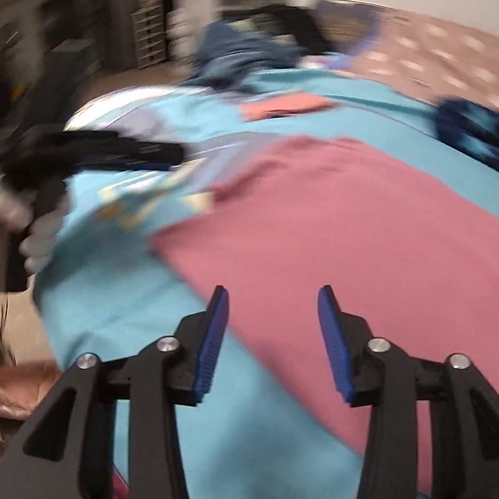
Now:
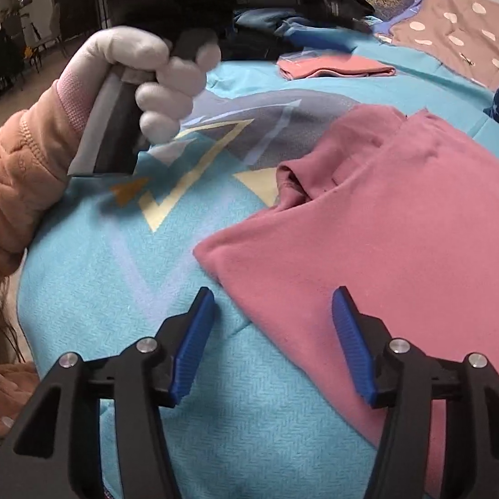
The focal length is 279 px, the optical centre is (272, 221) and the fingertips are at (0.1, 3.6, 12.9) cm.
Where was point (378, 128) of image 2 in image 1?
[296, 155]
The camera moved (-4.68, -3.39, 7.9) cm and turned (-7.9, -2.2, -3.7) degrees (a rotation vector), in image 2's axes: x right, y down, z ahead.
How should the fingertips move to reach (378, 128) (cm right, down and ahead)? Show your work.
In image 1: (296, 155)
Lens distortion: too large to triangulate
Depth: about 19.7 cm
Right of the camera: about 8.3 cm
Down from the camera: about -7.3 cm
From the fingertips = (right, down, depth) - fingertips = (8.3, -7.3, 19.7) - (0.1, 3.6, 12.9) = (8.2, -10.9, 6.8) cm
Would the fingertips close on that exact spot? no
